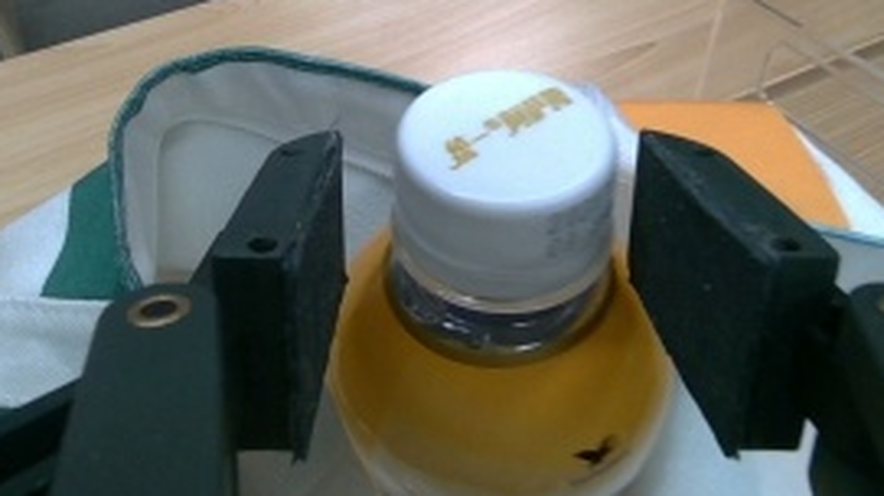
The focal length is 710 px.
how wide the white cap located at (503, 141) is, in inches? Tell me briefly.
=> The real-world width of the white cap located at (503, 141) is close to 0.9 inches.
